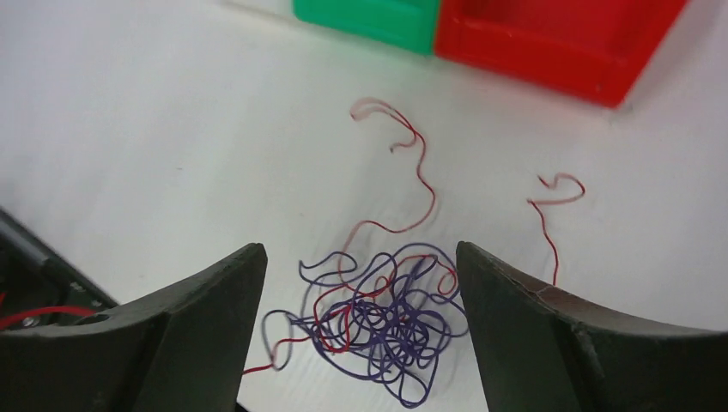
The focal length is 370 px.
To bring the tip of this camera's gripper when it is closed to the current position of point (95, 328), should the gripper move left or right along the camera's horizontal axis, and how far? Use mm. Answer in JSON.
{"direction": "left", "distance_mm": 45}

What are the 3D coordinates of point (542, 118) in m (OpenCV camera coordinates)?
(0.123, -0.061, 0.253)

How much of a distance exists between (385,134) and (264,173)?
4.25 inches

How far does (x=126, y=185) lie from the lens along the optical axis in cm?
36.0

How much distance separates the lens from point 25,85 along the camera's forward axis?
43.8 cm

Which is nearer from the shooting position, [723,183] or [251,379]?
[723,183]

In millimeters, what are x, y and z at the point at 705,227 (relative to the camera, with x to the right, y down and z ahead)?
(200, 12, 215)

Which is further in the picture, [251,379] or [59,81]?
[59,81]

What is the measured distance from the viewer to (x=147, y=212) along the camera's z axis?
346 mm

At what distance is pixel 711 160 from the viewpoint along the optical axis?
0.220 m

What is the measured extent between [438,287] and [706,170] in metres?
0.175

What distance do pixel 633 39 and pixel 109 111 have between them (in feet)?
1.491

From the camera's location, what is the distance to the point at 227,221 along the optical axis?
31.7cm

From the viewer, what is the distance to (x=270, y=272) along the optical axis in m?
0.295

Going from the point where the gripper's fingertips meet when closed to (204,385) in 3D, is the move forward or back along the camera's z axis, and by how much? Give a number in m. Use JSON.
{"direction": "back", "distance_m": 0.056}

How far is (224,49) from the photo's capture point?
35.2 centimetres

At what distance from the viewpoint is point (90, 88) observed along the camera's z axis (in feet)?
1.318

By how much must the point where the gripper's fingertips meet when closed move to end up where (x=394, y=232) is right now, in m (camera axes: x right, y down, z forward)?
(0.025, 0.001, 0.121)

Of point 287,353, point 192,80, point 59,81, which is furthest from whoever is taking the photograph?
point 59,81

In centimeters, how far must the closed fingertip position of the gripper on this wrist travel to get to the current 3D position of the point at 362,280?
12.7

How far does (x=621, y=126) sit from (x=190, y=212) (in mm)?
339

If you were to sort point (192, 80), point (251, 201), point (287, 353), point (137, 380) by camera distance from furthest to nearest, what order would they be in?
point (192, 80) → point (251, 201) → point (287, 353) → point (137, 380)

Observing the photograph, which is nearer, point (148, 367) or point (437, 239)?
point (148, 367)

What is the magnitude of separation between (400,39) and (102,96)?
1.090ft

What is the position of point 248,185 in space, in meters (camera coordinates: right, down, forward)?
(-0.097, -0.018, 0.316)

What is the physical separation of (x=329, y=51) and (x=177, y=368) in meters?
0.290

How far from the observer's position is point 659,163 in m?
0.227
